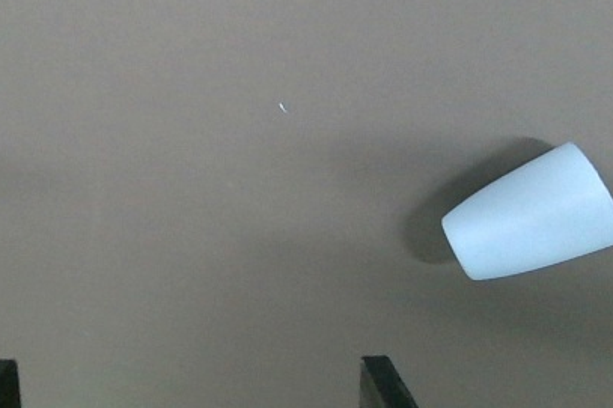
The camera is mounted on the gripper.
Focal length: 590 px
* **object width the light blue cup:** 0.07 m
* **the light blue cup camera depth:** 0.40 m
